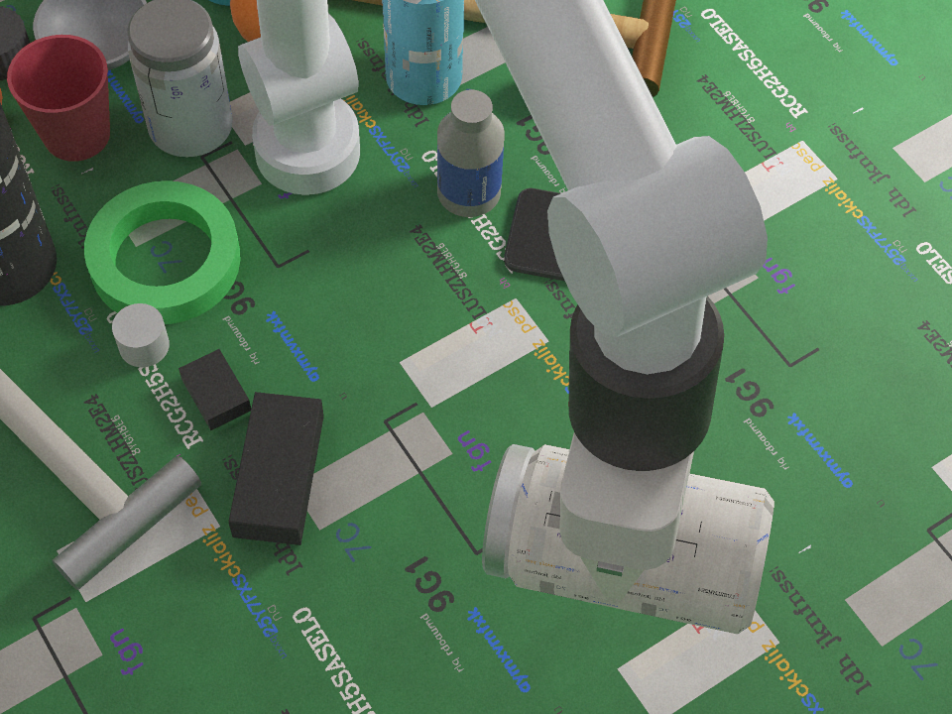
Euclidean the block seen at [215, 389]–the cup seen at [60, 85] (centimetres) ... 29.8
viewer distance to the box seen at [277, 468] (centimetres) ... 111.6
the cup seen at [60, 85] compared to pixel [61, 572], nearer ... pixel [61, 572]
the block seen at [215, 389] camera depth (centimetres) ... 115.8
